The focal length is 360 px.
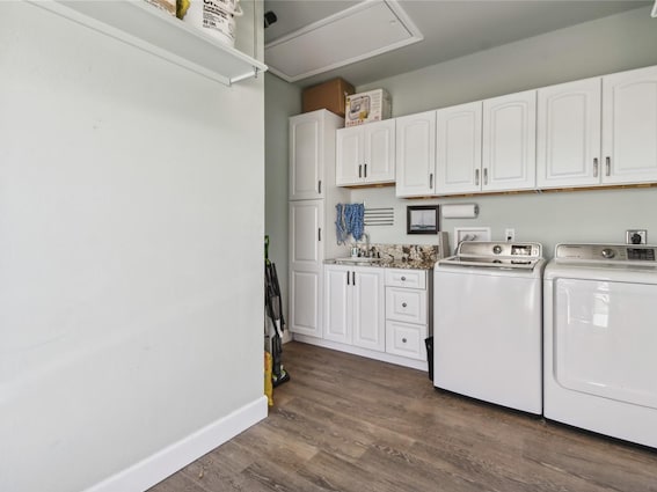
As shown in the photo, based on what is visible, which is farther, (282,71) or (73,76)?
(282,71)

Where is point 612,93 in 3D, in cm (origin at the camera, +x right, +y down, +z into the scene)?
(188, -101, 235)

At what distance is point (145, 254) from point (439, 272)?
1.87m

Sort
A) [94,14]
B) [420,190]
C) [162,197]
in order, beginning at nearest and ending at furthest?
[94,14]
[162,197]
[420,190]

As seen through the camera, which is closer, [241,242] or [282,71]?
[241,242]

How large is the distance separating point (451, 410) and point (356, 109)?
282 centimetres

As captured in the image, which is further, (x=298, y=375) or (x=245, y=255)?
(x=298, y=375)

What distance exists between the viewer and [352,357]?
3314 mm

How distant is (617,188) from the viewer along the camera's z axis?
255 centimetres

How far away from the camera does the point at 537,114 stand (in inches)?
103

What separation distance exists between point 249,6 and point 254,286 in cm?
162

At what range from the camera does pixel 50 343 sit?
4.37ft

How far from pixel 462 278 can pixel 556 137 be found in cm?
123

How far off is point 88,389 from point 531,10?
351 cm

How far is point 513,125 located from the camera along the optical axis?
270 centimetres

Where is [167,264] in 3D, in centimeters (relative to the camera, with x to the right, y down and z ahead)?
(-76, 9, 171)

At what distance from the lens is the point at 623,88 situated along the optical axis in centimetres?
232

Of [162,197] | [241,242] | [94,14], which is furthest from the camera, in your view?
[241,242]

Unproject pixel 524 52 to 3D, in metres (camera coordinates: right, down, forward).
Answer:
(1.64, -1.62, 2.98)

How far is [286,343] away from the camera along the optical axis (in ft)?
12.2

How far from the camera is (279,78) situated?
3.63 m

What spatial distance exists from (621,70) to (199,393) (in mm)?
3576

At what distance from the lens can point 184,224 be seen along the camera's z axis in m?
1.77
